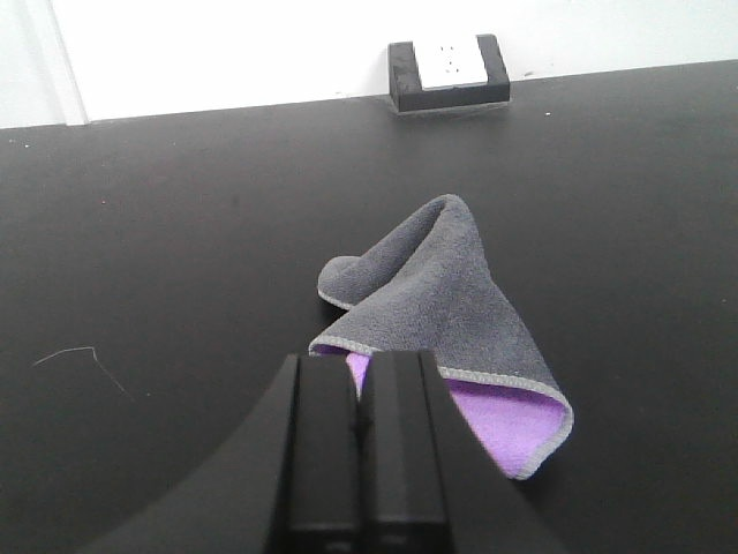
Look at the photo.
**Question:** From the camera, how far is the gray cloth at (x=444, y=307)?
a) 22.7 in b) 11.3 in
**Answer:** b

**Question:** From the camera's point of view, is the spot at (x=489, y=148) or the spot at (x=163, y=442) farther away?
a) the spot at (x=489, y=148) b) the spot at (x=163, y=442)
**Answer:** a

**Question:** What is the depth value of the spot at (x=173, y=38)?
a) 42.2 in b) 29.6 in
**Answer:** b

**Question:** Checking: how far is the spot at (x=389, y=128) from my camera right now?
a) 49.0 in b) 27.2 in
**Answer:** b

